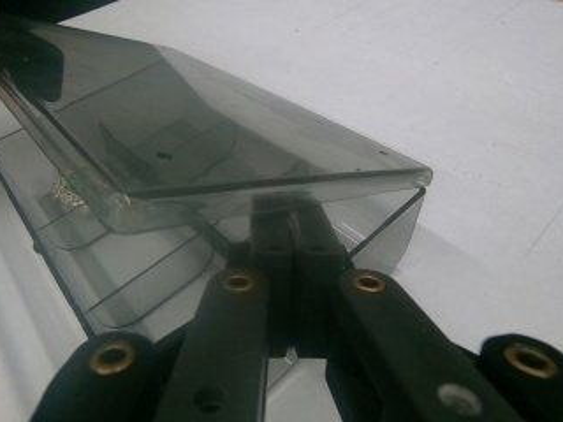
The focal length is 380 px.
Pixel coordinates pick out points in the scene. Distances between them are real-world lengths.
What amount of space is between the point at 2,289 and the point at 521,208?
26.0 centimetres

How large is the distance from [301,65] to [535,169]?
0.594 feet

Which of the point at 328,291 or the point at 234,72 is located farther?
the point at 234,72

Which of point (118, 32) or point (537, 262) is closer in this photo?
point (537, 262)

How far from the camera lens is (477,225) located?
18.9 centimetres

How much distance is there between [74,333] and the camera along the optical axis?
0.527ft

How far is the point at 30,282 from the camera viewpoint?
18.1 cm

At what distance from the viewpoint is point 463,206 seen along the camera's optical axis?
199 millimetres

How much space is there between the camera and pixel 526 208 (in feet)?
0.641

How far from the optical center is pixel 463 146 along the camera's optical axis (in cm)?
23.1

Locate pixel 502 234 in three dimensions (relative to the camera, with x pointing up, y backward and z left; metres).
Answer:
(-0.011, -0.185, -0.102)

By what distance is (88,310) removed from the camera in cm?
16.5

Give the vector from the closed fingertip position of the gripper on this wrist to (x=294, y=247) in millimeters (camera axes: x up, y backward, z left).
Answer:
(-1, 28, -3)

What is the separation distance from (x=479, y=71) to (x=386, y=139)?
0.357ft

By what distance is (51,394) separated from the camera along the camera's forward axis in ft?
0.160

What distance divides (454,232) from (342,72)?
16.6cm

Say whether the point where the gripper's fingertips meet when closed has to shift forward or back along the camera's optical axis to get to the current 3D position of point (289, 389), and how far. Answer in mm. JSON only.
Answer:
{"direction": "forward", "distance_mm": 28}

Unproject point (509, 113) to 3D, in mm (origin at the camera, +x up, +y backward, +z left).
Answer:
(61, -250, -142)

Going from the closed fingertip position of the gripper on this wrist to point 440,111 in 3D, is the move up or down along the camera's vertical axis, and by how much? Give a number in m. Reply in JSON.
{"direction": "up", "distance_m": 0.071}

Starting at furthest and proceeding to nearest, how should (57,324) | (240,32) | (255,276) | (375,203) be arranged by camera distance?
(240,32) → (375,203) → (57,324) → (255,276)

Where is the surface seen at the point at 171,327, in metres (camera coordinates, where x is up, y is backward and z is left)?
(-0.050, -0.159, 0.047)

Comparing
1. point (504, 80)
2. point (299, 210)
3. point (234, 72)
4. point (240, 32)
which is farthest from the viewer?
point (240, 32)

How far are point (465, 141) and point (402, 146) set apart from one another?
3.6 cm

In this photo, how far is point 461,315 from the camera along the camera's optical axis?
6.24 inches

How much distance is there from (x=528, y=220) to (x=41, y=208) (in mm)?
259

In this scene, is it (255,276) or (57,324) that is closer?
(255,276)

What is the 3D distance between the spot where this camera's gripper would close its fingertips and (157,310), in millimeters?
84
